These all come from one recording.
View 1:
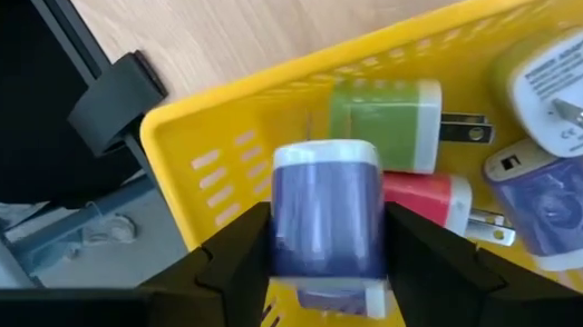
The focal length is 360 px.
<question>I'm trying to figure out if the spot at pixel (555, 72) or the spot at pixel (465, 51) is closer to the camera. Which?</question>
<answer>The spot at pixel (555, 72)</answer>
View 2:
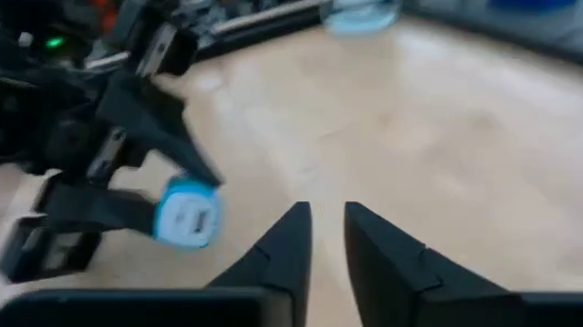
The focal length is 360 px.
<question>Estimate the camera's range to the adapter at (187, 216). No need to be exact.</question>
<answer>18 cm</answer>
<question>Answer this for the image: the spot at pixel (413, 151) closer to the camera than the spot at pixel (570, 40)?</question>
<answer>Yes</answer>
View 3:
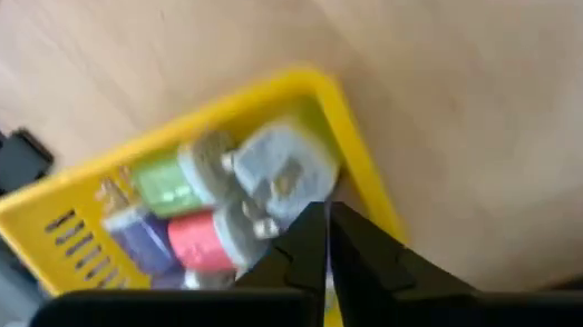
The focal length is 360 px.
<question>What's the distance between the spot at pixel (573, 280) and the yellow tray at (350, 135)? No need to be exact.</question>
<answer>13 cm</answer>
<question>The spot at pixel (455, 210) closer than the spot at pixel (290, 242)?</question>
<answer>No</answer>
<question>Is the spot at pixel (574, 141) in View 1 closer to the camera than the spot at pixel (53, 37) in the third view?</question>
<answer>Yes</answer>
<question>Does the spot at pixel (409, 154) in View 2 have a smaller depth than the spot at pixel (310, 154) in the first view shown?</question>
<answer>No</answer>
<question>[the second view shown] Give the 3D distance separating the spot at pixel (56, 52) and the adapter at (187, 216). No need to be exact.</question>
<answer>19 cm</answer>
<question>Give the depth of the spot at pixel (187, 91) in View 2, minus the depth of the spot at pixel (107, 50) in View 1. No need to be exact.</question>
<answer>30 cm</answer>
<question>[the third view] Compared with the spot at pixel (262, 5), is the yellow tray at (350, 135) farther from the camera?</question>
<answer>No</answer>
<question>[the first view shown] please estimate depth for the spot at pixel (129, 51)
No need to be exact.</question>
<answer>17 cm</answer>
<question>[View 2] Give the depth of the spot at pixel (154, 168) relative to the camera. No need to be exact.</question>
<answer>34 cm</answer>
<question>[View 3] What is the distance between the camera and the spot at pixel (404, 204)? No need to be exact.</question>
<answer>16 cm</answer>
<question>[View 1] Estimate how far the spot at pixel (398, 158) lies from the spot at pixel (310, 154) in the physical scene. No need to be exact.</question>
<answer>4 cm</answer>
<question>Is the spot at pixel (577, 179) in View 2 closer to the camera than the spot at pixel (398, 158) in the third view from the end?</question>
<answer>No</answer>
